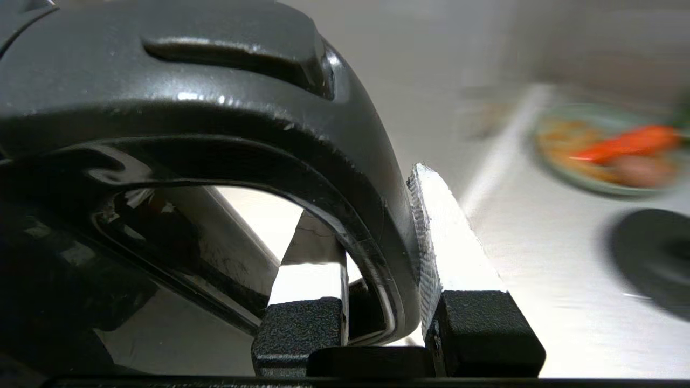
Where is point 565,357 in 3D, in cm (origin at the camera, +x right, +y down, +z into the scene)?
(21.4, 15.6, 33.8)

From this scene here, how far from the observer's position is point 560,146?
47.4cm

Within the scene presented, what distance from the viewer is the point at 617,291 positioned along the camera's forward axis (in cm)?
38.5

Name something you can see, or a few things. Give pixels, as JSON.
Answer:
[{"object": "electric kettle", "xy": [188, 124]}]

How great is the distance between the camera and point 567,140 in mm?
472

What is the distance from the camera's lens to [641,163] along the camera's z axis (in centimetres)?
43.4

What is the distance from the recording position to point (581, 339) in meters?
0.35

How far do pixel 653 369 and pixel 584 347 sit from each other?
5.8 centimetres

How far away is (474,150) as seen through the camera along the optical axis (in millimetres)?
480

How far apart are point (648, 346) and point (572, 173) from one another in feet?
0.72

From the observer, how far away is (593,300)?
37.9 centimetres

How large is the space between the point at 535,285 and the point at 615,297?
8.5cm

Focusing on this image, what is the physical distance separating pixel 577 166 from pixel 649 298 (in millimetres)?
177

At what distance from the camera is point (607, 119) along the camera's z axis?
1.516ft

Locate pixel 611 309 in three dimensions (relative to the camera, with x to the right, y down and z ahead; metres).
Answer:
(0.285, 0.120, 0.372)
